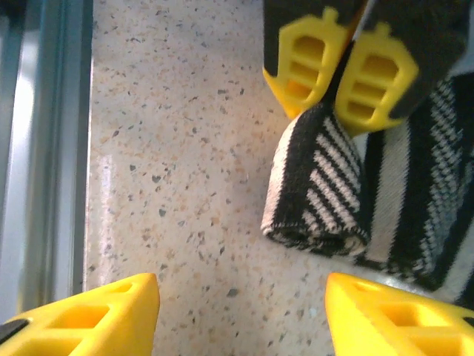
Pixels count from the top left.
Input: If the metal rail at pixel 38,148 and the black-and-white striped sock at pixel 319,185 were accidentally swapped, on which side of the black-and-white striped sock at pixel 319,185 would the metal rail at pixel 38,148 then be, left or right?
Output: right
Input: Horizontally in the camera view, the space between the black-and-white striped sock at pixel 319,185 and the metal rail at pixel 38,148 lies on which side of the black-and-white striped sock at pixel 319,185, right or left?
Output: left
